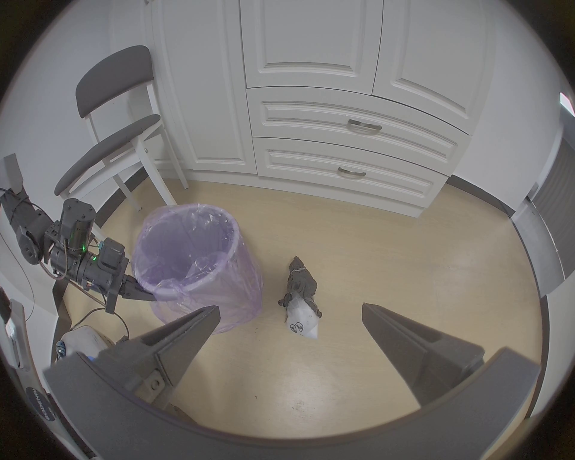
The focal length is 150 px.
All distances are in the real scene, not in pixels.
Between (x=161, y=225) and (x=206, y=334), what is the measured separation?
1.159 feet

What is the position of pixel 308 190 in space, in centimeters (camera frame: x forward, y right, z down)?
(69.9, 9.6, -18.4)

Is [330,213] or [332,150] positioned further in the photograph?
[330,213]

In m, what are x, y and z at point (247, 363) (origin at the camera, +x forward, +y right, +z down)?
(0.324, -0.105, 0.350)

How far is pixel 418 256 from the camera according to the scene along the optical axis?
508mm

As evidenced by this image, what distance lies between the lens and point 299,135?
501 mm

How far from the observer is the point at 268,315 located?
0.41 m

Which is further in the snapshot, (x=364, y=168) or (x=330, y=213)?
(x=330, y=213)

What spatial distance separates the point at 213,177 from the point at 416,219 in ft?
3.54

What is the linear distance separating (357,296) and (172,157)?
39.24 inches

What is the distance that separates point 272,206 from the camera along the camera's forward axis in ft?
2.23

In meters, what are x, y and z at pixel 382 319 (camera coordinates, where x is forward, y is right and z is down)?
(0.065, 0.049, 0.046)

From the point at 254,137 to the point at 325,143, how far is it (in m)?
0.27

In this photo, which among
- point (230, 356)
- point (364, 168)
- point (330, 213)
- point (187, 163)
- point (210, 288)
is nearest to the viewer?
point (210, 288)

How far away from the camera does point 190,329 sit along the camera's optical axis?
5.6 cm

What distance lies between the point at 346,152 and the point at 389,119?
0.19m

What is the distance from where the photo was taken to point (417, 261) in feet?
1.62

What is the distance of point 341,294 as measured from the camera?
0.44 m

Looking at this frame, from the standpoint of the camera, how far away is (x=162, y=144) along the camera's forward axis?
645mm

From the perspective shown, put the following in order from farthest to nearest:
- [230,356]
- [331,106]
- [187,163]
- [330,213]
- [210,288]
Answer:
[187,163] → [330,213] → [331,106] → [230,356] → [210,288]

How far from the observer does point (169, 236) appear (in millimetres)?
323

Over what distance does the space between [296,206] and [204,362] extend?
65.1 centimetres
